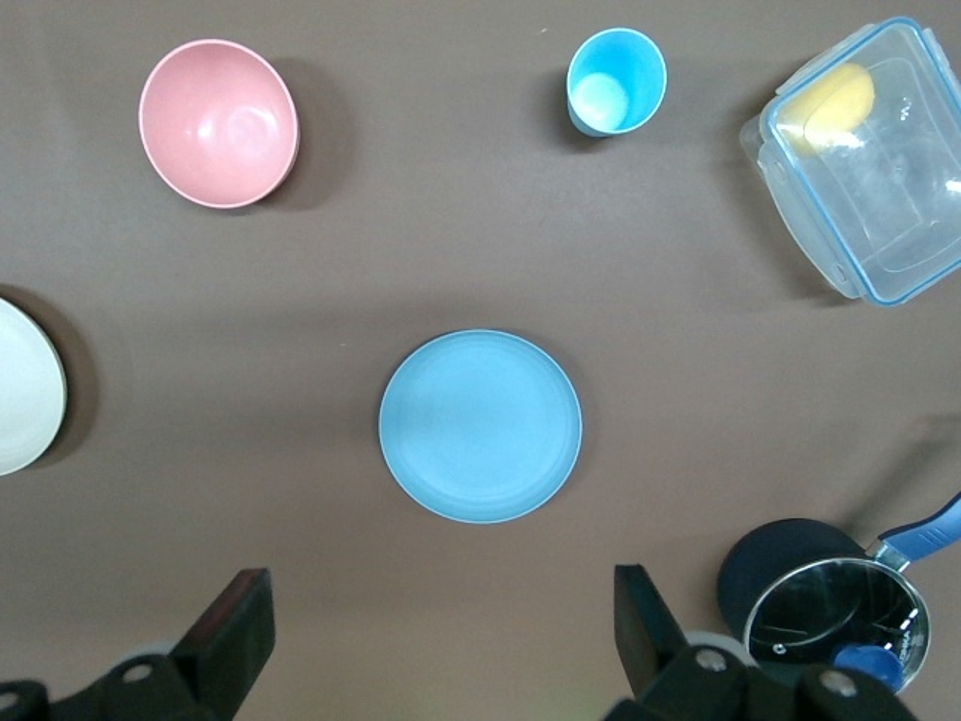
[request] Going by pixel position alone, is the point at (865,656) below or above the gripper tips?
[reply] The point at (865,656) appears below the gripper tips in the photo.
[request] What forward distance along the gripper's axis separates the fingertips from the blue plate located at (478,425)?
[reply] The blue plate located at (478,425) is 42.9 cm ahead.
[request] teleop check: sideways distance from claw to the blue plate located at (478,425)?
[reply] 0.9 cm right or so.
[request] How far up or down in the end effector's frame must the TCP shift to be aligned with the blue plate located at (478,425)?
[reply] The TCP, moving up or down in the gripper's frame to center on the blue plate located at (478,425), needs to go 5.5 cm down.
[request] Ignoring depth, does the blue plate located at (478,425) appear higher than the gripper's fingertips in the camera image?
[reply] Yes.
